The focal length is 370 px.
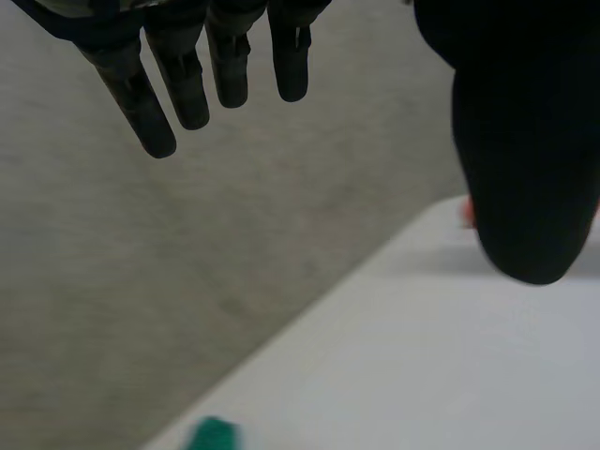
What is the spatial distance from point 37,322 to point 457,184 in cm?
102.0

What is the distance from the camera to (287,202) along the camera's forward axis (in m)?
0.770

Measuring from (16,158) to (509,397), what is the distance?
27.57 inches

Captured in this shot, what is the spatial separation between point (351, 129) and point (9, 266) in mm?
704

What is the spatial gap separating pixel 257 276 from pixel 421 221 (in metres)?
0.440

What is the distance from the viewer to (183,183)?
66.4 centimetres

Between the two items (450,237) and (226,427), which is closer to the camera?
(226,427)

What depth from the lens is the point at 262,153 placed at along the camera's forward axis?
75.1cm

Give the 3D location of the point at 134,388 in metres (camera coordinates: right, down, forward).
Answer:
(-0.272, 0.262, 0.596)

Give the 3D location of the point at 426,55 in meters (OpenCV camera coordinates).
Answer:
(0.354, -0.488, 1.033)

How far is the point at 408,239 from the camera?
2.774 feet

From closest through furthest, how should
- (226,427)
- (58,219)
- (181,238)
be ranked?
(226,427) → (58,219) → (181,238)

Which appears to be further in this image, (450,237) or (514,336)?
(450,237)

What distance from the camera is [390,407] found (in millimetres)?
403

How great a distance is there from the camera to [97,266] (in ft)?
1.915

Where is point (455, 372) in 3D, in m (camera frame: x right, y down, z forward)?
(0.169, 0.159, 0.402)

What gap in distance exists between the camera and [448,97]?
1.069m

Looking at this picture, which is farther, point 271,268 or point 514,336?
point 271,268

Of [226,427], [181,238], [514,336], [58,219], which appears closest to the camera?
[514,336]

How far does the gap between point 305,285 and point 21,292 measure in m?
0.483

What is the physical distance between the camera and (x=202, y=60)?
696 millimetres

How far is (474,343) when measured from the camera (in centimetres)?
42.7

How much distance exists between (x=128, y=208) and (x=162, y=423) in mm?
365
